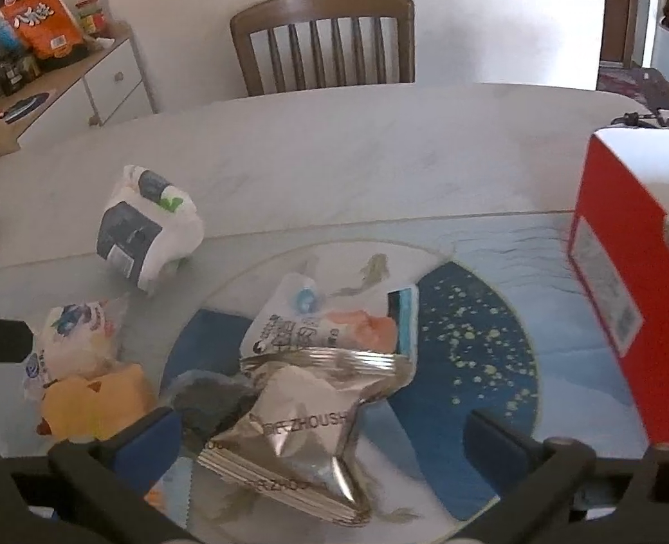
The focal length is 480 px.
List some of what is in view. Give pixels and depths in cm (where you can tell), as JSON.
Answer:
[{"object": "yellow cheese-shaped toy", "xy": [98, 400], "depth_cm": 24.2}, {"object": "blue mat", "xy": [469, 331], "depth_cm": 30.5}, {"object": "clear-wrapped bun", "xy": [74, 328]}, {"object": "white snack pouch", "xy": [329, 328], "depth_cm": 29.8}, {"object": "silver foil packet", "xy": [300, 435], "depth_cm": 22.4}, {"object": "tissue pack", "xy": [144, 233], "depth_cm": 33.9}]

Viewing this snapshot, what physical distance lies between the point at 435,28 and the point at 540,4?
0.300 m

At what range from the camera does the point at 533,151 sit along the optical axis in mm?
457

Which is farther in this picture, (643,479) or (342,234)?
(342,234)

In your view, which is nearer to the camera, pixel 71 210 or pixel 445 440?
pixel 445 440

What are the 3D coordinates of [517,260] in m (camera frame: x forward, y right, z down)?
(0.348, 0.139, -0.010)

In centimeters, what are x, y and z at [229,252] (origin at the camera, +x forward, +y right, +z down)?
(39.1, -8.7, -1.6)

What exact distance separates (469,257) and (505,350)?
89mm

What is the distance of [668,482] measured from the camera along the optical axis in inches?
2.70

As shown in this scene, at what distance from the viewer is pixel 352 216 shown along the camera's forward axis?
15.96 inches

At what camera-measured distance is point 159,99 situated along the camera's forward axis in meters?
1.253

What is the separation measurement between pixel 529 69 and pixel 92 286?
1.233 meters

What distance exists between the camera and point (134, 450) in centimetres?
9.4

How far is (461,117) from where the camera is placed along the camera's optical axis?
519mm

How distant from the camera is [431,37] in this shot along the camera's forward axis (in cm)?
113.3

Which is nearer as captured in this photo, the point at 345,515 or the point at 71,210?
the point at 345,515

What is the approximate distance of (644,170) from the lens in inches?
11.42

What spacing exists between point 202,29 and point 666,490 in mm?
1316
